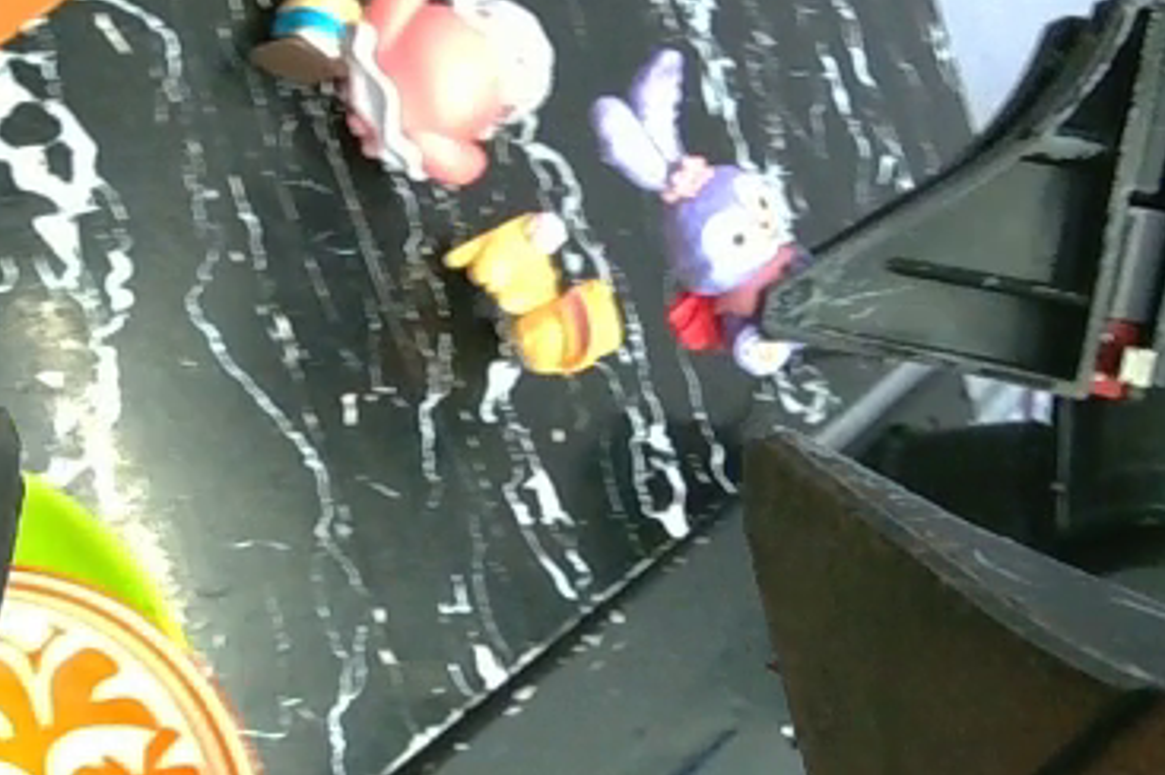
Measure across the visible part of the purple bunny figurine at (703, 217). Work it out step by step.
Actual span: about 3.3 cm
Edge pixels: (664, 233), (776, 188)
Apparent span = sqrt((776 - 664)^2 + (233 - 188)^2) = 121 px
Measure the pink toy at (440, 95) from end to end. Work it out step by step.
Actual span: about 5.0 cm
Edge pixels: (417, 179), (465, 8)
Apparent span = sqrt((465 - 417)^2 + (179 - 8)^2) = 178 px
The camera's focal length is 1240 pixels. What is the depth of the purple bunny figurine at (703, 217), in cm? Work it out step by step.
Distance from the camera = focal length * actual span / apparent span = 1240 * 3.3 / 121 = 33.8 cm
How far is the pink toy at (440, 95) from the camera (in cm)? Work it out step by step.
Distance from the camera = focal length * actual span / apparent span = 1240 * 5.0 / 178 = 34.8 cm
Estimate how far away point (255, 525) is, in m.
0.30
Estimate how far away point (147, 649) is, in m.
0.21
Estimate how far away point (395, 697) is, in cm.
32.4
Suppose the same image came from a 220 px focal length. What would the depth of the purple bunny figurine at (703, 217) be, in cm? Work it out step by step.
Distance from the camera = focal length * actual span / apparent span = 220 * 3.3 / 121 = 6.0 cm
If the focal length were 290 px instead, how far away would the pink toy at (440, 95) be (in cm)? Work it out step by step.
Distance from the camera = focal length * actual span / apparent span = 290 * 5.0 / 178 = 8.1 cm
